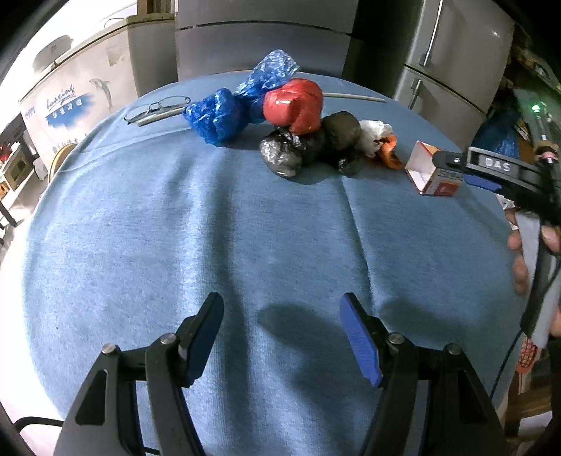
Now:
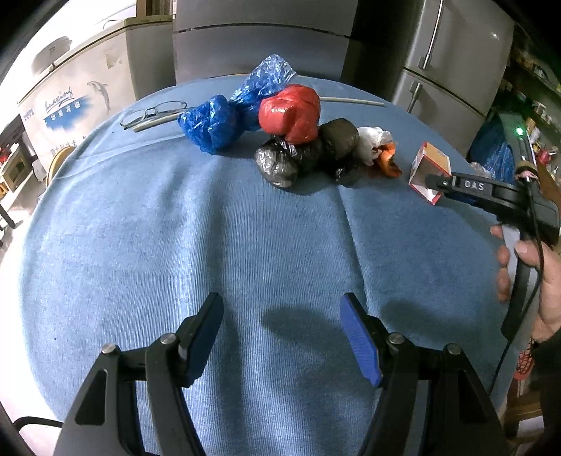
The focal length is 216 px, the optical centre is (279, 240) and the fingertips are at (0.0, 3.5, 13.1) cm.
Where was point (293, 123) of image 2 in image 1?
[298, 114]
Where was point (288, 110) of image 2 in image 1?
[293, 101]
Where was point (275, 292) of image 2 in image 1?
[280, 274]
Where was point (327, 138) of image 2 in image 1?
[330, 129]
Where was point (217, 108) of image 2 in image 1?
[222, 101]
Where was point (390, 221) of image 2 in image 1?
[392, 209]
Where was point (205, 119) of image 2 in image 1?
[211, 111]
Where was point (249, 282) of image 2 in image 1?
[254, 266]
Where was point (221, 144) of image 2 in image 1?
[226, 135]
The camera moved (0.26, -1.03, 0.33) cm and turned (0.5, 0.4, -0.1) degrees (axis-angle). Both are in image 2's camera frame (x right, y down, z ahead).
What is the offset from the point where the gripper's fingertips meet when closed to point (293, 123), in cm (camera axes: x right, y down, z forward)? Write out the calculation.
Same point in image 1: (298, 114)
Lens distortion: too large to triangulate
Estimated depth: about 15.9 cm
Right of the camera: about 1.2 cm
Down from the camera: about -9.6 cm
From the fingertips = (right, down, depth) - fingertips = (1.2, -9.6, 15.9) - (0.0, 3.5, 13.1) = (1.2, -13.1, 2.8) cm
Is that point where the fingertips would close? no
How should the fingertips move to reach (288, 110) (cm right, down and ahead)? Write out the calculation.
Same point in image 1: (293, 101)
Lens distortion: too large to triangulate
Estimated depth: about 15.2 cm
Right of the camera: about 0.7 cm
Down from the camera: about -10.5 cm
From the fingertips = (right, down, depth) - fingertips = (0.7, -10.5, 15.2) - (0.0, 3.5, 13.1) = (0.7, -14.0, 2.1) cm
Is that point where the fingertips would close? no
